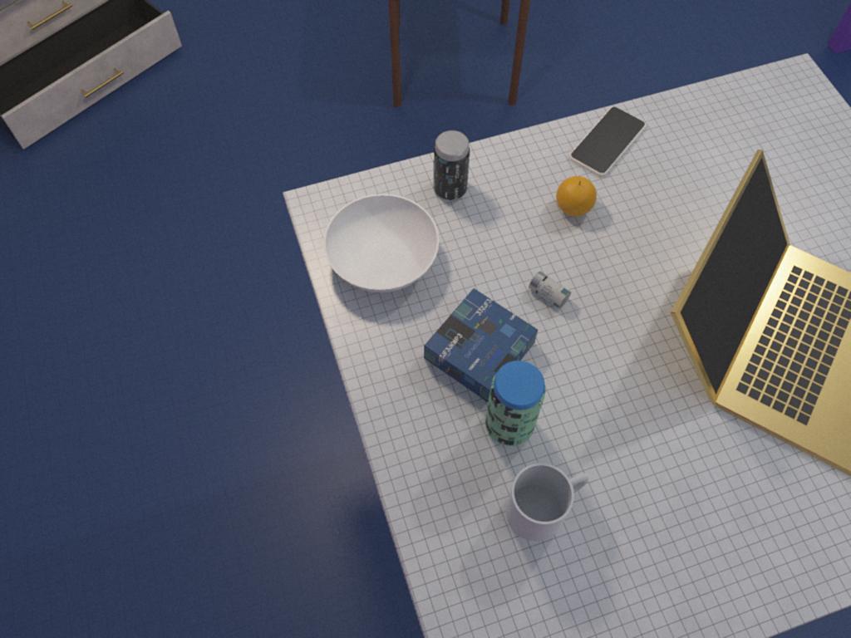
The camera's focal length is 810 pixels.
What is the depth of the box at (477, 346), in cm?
129.0
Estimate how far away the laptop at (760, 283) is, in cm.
122.7
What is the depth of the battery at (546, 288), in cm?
128.4
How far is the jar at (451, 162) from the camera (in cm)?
144.4
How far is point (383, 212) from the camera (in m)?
1.374
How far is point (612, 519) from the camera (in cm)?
114.4
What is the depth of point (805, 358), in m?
1.253
